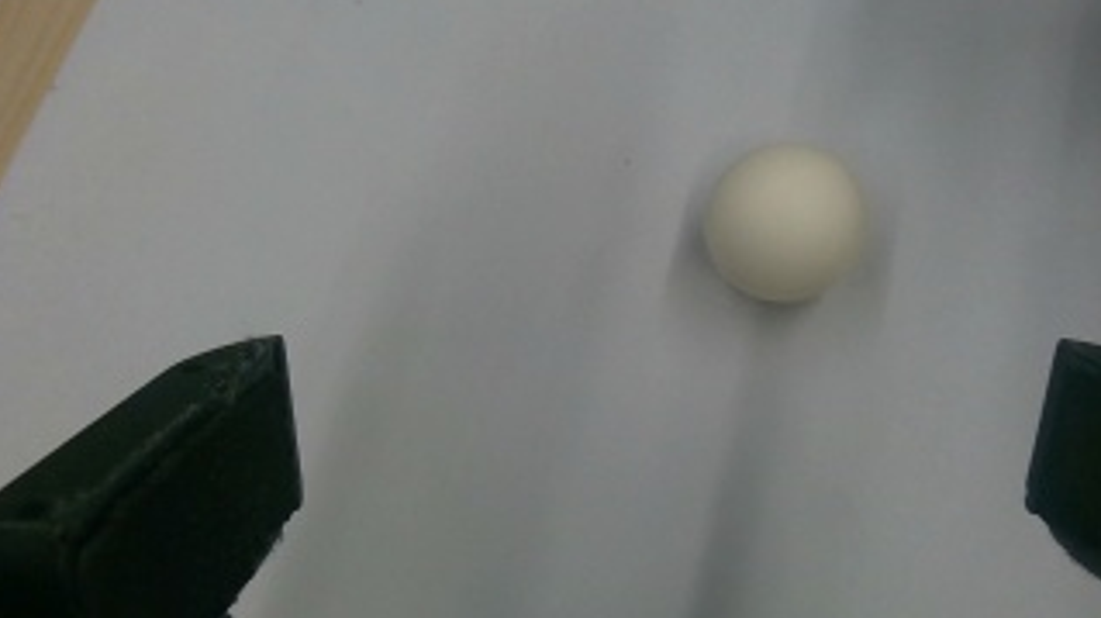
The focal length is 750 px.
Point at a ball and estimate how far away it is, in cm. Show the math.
Position in the image: (788, 219)
Endpoints: (728, 281), (842, 166)
Size in pixels = √((842 - 728)² + (281 - 166)²) = 162 px
True size ≈ 3.9 cm
Distance = focal length · true size / size in pixels = 750 · 3.9 / 162 = 18.1 cm
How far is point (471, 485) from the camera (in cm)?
21.5
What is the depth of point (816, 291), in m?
0.189
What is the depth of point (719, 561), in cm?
19.3
